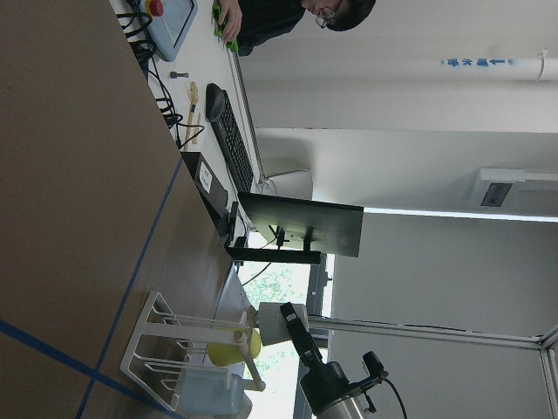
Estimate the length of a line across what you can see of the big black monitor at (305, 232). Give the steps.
Physical size ≈ 30.9 cm
Edges: (256, 227), (359, 239)
Apparent size = √((359 - 256)² + (239 - 227)²) = 104 px
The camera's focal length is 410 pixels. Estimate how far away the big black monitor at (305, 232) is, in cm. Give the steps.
Distance from the camera = focal length · physical size / apparent size = 410 · 30.9 / 104 = 121.8 cm
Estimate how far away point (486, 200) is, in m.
2.525
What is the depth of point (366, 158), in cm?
249.3
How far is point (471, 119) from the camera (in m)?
2.227
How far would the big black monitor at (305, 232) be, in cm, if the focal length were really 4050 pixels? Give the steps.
Distance from the camera = focal length · physical size / apparent size = 4050 · 30.9 / 104 = 1203.3 cm
